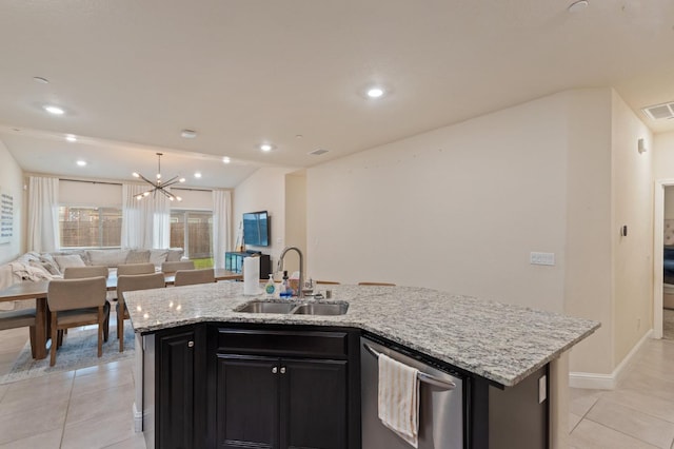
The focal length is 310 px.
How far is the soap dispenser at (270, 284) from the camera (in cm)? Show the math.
Edges: (270, 274), (270, 296)
Real size ≈ 16.6 cm
Size in the image = 296 − 274 = 22 px
Depth = focal length × real size ÷ size in the image = 310 × 16.6 ÷ 22 = 233.9 cm
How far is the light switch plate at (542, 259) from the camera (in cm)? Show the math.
Edges: (529, 257), (555, 259)
Real size ≈ 22.6 cm
Size in the image = √((555 − 529)² + (259 − 257)²) = 26 px
Depth = focal length × real size ÷ size in the image = 310 × 22.6 ÷ 26 = 269.5 cm
